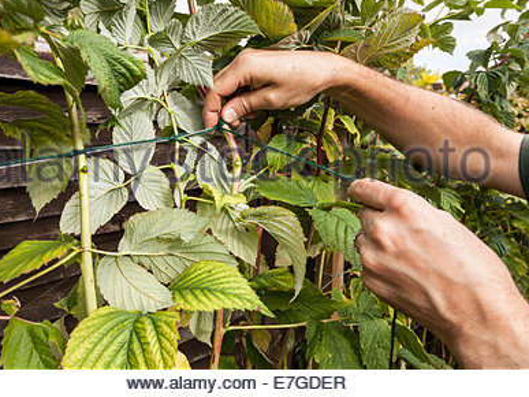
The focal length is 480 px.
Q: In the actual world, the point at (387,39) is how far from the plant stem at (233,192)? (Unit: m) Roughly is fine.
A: Around 0.32 m.
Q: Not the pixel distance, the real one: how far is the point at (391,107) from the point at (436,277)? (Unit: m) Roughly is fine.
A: The distance is about 0.38 m.
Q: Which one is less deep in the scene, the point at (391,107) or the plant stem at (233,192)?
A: I'd say the plant stem at (233,192).
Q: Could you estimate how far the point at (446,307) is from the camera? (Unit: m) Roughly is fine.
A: Looks like 0.63 m.
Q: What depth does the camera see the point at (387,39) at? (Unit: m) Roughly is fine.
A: The point at (387,39) sits about 0.71 m away.
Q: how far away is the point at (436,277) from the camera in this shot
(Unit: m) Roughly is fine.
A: Roughly 0.63 m.
